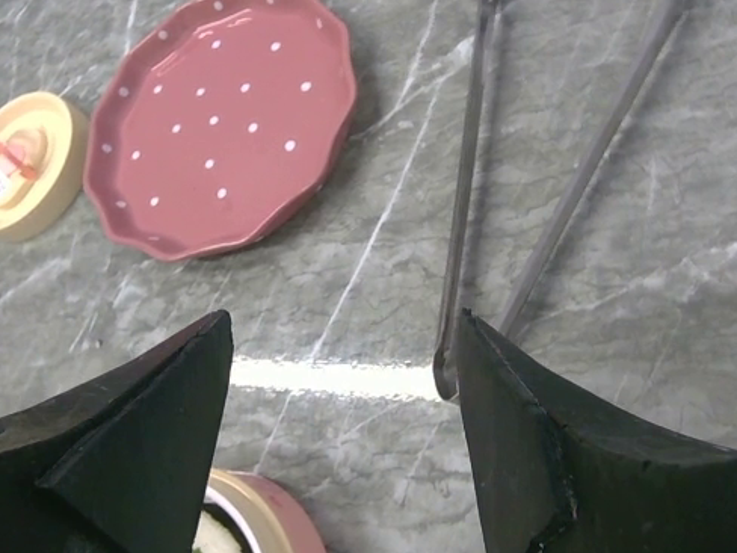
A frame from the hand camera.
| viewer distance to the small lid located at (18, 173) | 42.0 cm. |
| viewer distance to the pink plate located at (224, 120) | 37.4 cm. |
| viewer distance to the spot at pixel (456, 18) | 34.5 cm. |
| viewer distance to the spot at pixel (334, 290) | 32.0 cm. |
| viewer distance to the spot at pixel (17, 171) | 42.1 cm. |
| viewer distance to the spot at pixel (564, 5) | 32.2 cm. |
